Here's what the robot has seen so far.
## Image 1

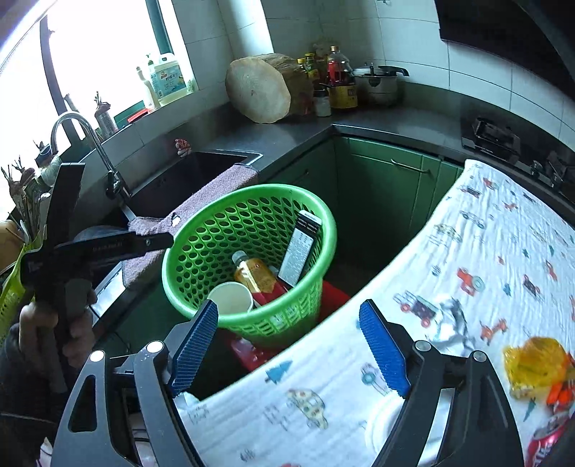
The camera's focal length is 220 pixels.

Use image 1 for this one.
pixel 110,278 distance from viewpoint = 35.7 cm
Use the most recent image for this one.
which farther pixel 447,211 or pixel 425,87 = Pixel 425,87
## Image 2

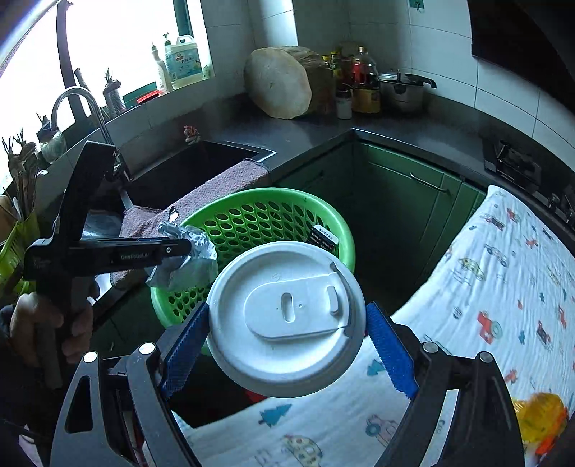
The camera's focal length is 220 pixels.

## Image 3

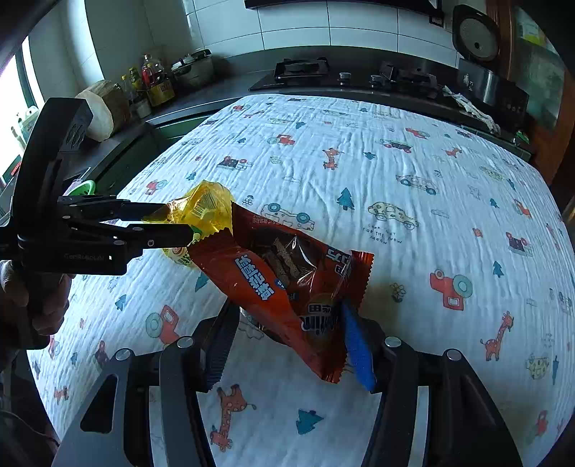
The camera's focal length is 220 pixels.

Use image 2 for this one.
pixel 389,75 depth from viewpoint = 62.7 cm
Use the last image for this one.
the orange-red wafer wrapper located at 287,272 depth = 11.5 cm
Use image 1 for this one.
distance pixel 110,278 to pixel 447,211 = 65.4 cm
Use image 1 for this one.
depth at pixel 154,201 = 69.7 cm
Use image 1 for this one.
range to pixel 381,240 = 89.5 cm
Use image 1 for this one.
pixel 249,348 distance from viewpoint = 44.7 cm
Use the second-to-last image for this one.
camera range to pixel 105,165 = 11.9 cm
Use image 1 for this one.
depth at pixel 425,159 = 54.2 cm
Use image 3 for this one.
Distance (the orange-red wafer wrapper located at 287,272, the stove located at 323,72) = 82.4 cm
